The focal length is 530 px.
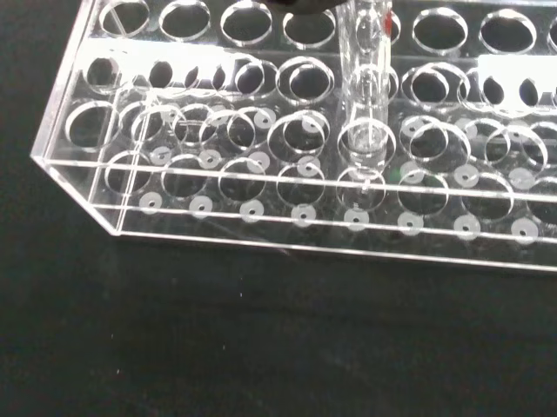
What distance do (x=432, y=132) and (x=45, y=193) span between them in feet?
0.599

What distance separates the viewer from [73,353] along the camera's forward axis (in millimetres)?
227

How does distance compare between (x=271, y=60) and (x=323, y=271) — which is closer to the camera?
(x=271, y=60)

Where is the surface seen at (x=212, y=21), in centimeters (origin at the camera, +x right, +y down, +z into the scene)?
(-2.7, -7.3, 20.8)

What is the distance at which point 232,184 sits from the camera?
0.784ft

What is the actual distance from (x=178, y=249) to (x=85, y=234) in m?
0.045

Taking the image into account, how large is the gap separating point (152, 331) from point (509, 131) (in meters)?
0.163

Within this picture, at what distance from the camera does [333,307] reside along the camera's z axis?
0.228 m

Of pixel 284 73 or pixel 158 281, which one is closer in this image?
pixel 284 73

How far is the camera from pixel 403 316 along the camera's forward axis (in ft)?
0.737

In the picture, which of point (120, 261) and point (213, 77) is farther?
point (120, 261)

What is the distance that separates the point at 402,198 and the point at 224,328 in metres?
0.097

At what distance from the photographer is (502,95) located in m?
0.199

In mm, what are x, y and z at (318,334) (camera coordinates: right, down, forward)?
(16, 53, 224)

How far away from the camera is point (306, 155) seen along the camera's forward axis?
202 millimetres

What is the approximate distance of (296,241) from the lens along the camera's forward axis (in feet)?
0.785

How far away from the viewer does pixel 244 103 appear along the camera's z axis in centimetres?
20.6

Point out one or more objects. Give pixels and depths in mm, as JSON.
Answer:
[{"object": "test tube", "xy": [365, 95], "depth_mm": 186}]
